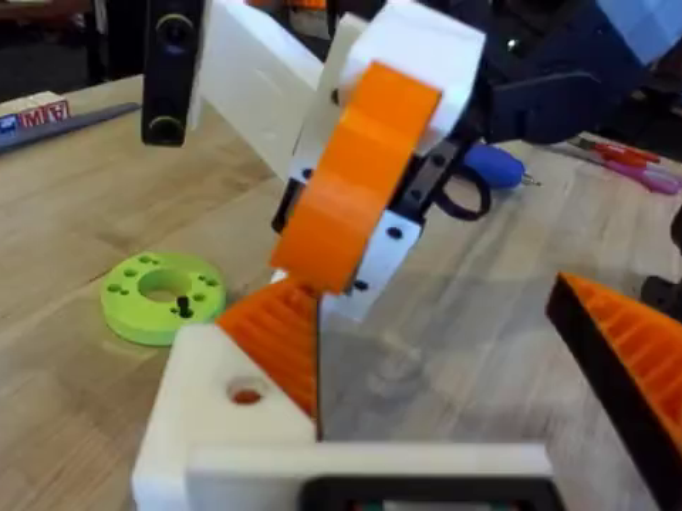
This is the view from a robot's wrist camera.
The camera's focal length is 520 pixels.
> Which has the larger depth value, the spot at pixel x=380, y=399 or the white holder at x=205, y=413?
spot at pixel x=380, y=399
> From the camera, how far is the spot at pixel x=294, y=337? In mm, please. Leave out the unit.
128
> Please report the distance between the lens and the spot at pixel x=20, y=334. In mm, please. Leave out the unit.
341
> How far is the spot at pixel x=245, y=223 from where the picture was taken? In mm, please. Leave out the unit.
492
